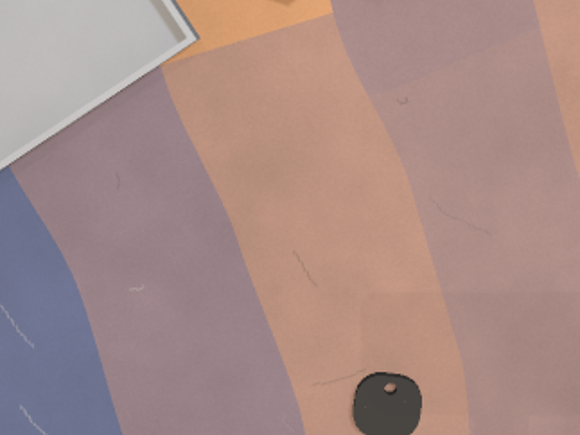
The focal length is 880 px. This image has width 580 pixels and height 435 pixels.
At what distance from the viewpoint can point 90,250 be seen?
0.279 meters

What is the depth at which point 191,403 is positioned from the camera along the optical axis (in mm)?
292

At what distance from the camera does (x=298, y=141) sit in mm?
270

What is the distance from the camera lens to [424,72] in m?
0.264

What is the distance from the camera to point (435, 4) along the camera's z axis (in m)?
0.259

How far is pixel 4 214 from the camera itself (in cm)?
27.7

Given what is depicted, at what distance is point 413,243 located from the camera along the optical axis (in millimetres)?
277
